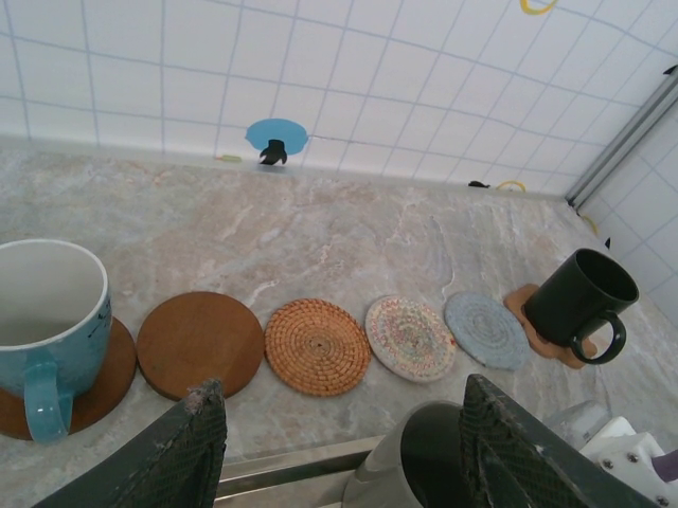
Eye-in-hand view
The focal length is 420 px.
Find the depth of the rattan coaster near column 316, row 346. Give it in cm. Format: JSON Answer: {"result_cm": 40.7}
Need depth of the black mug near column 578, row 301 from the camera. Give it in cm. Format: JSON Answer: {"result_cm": 46.3}
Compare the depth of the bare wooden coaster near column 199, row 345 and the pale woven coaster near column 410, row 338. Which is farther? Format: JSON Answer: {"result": "pale woven coaster"}
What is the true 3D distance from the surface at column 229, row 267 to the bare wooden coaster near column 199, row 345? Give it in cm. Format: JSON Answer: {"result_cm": 10.7}
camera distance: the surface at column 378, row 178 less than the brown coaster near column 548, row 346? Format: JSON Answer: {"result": false}
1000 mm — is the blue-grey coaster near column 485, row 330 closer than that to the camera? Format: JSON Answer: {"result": true}
